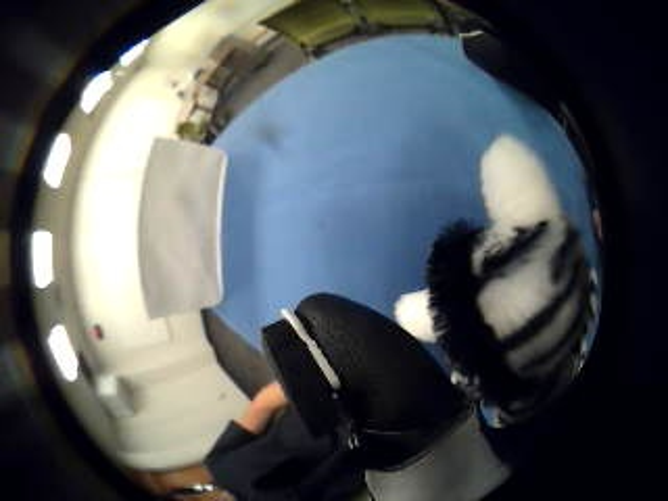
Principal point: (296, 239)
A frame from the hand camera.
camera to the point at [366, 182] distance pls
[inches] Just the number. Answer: 5.0
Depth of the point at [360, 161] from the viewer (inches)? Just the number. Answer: 5.1
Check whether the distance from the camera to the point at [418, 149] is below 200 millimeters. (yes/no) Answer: yes
